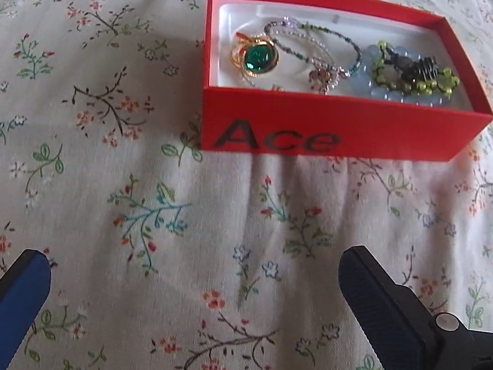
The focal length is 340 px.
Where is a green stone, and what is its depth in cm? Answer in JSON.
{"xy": [260, 58], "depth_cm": 17.5}
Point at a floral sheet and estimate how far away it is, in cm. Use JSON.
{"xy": [28, 74], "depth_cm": 22.0}
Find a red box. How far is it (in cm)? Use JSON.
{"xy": [242, 120], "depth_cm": 17.3}
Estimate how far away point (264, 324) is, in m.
0.150
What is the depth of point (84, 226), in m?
0.173
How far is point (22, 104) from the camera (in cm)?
20.4
